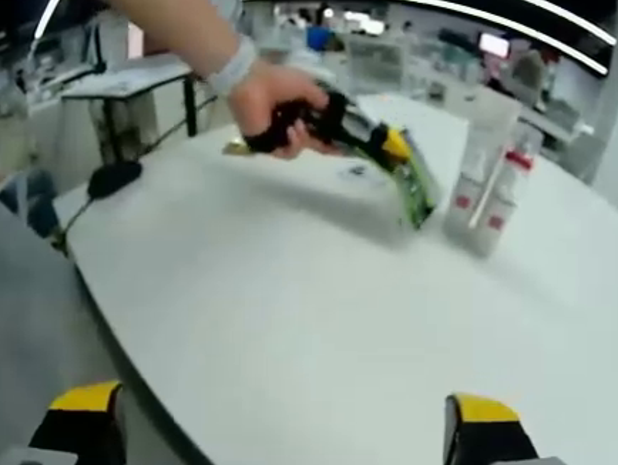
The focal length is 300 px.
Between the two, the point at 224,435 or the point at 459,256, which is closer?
the point at 224,435

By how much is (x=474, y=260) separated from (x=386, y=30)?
226.19 inches

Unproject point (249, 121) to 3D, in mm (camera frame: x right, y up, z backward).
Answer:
(-53, 103, -264)

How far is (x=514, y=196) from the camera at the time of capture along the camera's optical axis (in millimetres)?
274

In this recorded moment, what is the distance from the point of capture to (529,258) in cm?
33.9

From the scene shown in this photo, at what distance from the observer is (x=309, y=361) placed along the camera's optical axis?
0.21 m

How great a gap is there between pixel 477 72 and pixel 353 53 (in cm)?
169.9

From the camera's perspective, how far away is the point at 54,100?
106.6 centimetres

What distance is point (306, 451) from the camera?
0.16 metres

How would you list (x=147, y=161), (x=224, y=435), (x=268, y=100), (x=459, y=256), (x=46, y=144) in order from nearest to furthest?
1. (x=224, y=435)
2. (x=268, y=100)
3. (x=459, y=256)
4. (x=147, y=161)
5. (x=46, y=144)

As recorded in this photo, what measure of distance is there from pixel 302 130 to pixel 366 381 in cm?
23.8

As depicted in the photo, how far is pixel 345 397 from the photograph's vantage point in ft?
0.62

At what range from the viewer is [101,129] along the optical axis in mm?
1381

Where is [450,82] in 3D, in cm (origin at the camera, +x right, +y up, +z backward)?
(119.7, 126.5, -210.5)

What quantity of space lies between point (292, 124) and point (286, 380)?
235 millimetres

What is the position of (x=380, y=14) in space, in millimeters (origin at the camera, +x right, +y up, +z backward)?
(1399, 4006, -4399)

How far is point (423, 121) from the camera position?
2.583 ft

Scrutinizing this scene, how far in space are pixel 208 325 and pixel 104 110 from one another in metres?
1.58

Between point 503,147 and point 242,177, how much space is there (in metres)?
0.35

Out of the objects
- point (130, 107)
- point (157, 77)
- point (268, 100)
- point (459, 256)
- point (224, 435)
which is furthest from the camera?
point (130, 107)

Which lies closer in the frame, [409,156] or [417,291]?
[417,291]

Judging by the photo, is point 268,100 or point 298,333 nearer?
point 298,333

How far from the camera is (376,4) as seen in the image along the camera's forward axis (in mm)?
4303
